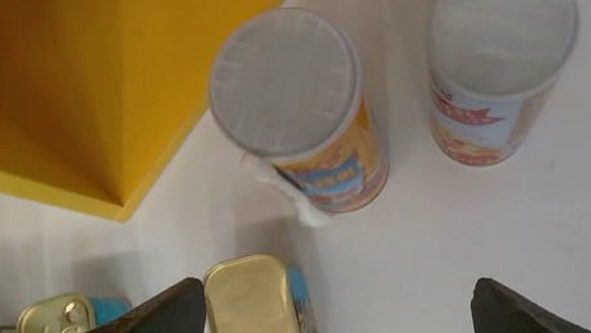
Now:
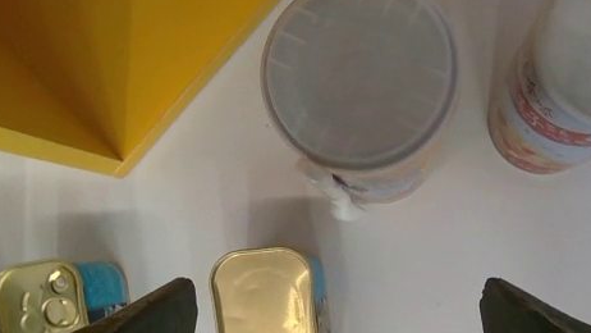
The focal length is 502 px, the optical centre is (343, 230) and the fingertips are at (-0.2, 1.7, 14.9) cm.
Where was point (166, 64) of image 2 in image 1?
[153, 120]
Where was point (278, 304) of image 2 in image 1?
[261, 305]
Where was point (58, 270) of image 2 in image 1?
[72, 302]
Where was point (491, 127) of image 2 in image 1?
[433, 133]
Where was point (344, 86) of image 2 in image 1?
[271, 93]
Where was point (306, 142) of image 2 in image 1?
[245, 139]
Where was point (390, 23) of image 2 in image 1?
[301, 40]
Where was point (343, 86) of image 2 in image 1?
[270, 93]
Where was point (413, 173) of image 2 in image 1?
[353, 166]
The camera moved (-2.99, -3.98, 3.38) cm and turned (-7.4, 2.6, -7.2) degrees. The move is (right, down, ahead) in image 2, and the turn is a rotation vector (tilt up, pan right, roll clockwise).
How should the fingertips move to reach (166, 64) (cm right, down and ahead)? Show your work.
In image 1: (153, 120)
Lens distortion: small
With the camera's turn undone = (153, 120) rotated by (7.4, -2.6, 7.2) degrees = (139, 21)
Parallax in y = 21 - 64 = -43 px
Pixels from centre = 21 - 230 = -209 px
Depth = (focal length · move down - pixels from centre · move ahead) / parallax = (502 · (-3.98) - (-209) · 3.38) / (-43) = (-1997.96 - (-706.42)) / (-43) = -1291.54 / (-43) = 30.0 cm
Right of the camera = (x - centre x) · depth / focal length = (166 - 343) · 30.0 / 502 = -10.6 cm
Down from the camera = (y - centre y) · depth / focal length = (64 - 230) · 30.0 / 502 = -9.9 cm
Offset = (right, down, depth) - fingertips = (-10.6, -9.9, 30.0) - (-0.2, 1.7, 14.9) = (-10.4, -11.6, 15.1) cm
Would closing now pinch that exact spot? no
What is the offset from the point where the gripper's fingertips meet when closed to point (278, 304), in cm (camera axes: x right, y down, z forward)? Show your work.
In image 1: (261, 305)
Lens distortion: small
With the camera's turn undone = (261, 305) rotated by (7.4, -2.6, 7.2) degrees = (234, 228)
Parallax in y = 228 - 304 = -76 px
Pixels from centre = 228 - 230 = -2 px
Depth = (focal length · move down - pixels from centre · move ahead) / parallax = (502 · (-3.98) - (-2) · 3.38) / (-76) = (-1997.96 - (-6.76)) / (-76) = -1991.2 / (-76) = 26.2 cm
Right of the camera = (x - centre x) · depth / focal length = (278 - 343) · 26.2 / 502 = -3.4 cm
Down from the camera = (y - centre y) · depth / focal length = (304 - 230) · 26.2 / 502 = 3.9 cm
Offset = (right, down, depth) - fingertips = (-3.4, 3.9, 26.2) - (-0.2, 1.7, 14.9) = (-3.2, 2.2, 11.3) cm
Would closing now pinch that exact spot? no
